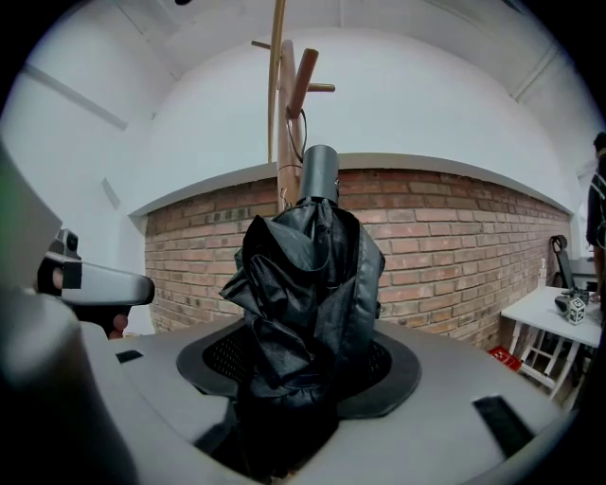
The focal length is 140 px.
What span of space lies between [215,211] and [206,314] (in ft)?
1.609

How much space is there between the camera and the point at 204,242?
600 mm

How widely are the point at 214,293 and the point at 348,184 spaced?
738 millimetres

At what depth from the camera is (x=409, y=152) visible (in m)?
0.357

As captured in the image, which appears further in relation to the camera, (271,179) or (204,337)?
(271,179)

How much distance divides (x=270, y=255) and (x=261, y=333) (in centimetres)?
4.8

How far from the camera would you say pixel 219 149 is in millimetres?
464

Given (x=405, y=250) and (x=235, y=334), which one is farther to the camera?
(x=405, y=250)

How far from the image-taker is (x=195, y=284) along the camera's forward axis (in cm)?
59.0

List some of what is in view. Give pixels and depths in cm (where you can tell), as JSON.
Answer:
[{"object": "stand", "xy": [287, 85]}, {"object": "umbrella", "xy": [308, 284], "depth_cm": 7.5}]

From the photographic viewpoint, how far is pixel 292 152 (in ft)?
0.474

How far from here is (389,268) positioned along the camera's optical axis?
0.466m

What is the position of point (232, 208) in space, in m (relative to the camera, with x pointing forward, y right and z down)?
(0.589, -0.312, -0.145)

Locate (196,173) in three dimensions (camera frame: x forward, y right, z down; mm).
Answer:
(470, -432, -275)

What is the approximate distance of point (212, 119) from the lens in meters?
0.495

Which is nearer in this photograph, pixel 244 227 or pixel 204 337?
pixel 204 337

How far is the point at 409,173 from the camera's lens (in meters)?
0.480
